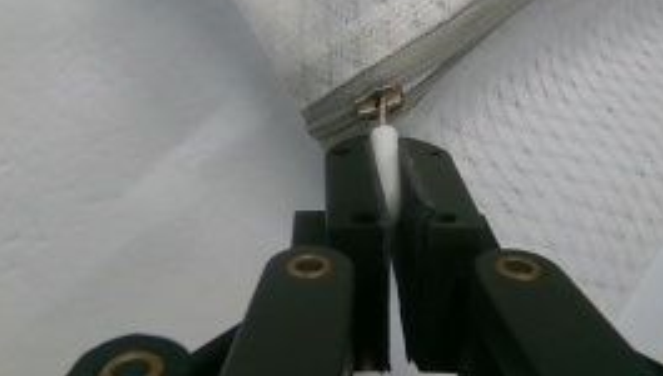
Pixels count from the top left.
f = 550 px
Prompt: Depth estimate for point (323, 63), please. Measure in millimetres. Just the number.
Response: 122

Prompt: How much farther than point (168, 246) is point (626, 109) from the camera? Measure in millimetres. Just the number.
Response: 49

Prompt: What is the depth value of point (604, 48)? Measure in millimetres. Just the number.
Response: 178

Prompt: Along the viewing direction, how far away is point (283, 101)? Measure in millimetres. Just the number.
Response: 145

Prompt: how far away is point (323, 63) from point (283, 101)
Measure in millimetres. Just the number.
Response: 25

Prompt: Quick one: depth of point (53, 21)? Measure in millimetres. Just the number.
Response: 140

